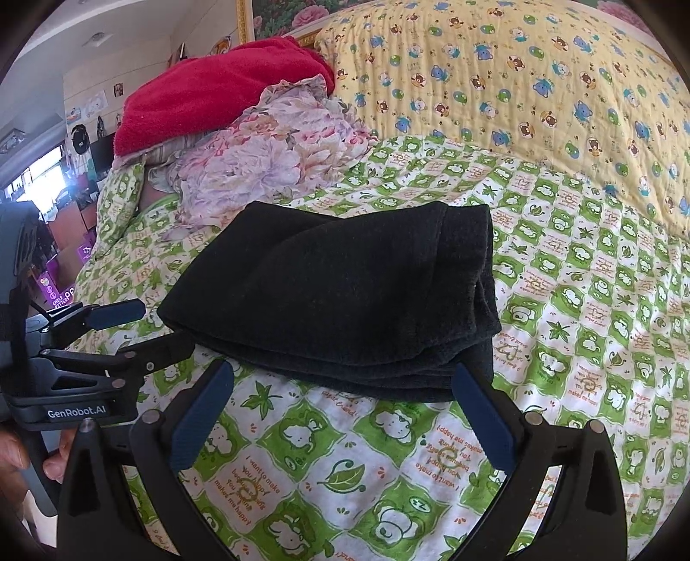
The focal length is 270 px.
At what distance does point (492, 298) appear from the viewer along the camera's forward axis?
140mm

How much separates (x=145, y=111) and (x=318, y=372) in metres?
0.542

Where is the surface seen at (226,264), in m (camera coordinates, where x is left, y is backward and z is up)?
(0.095, -0.204, 0.016)

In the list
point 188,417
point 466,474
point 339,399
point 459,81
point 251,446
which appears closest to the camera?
point 188,417

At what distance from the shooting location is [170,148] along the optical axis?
41.6 cm

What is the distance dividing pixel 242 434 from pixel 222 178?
1.307ft

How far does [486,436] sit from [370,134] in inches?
22.99

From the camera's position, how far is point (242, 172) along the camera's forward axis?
1.330 ft

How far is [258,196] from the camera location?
0.425 m

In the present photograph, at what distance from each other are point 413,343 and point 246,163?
0.429 m

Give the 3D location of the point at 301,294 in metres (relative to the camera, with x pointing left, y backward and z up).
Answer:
(0.025, -0.162, -0.007)

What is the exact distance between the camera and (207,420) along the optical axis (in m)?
0.078

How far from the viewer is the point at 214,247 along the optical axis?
22.3 cm

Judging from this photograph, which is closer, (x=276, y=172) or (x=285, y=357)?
(x=285, y=357)

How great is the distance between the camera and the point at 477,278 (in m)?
0.121

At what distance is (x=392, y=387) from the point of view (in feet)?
0.507

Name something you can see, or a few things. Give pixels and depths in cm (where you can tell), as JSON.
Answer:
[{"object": "green-and-white frog-print quilt", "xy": [561, 268], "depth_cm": 22.9}, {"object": "yellow bear-print blanket", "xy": [518, 86]}, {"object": "floral cloth", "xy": [268, 164], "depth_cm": 42.8}, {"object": "red towel", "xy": [207, 104], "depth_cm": 37.7}, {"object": "bright window", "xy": [42, 180]}]

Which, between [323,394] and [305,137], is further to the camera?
[305,137]
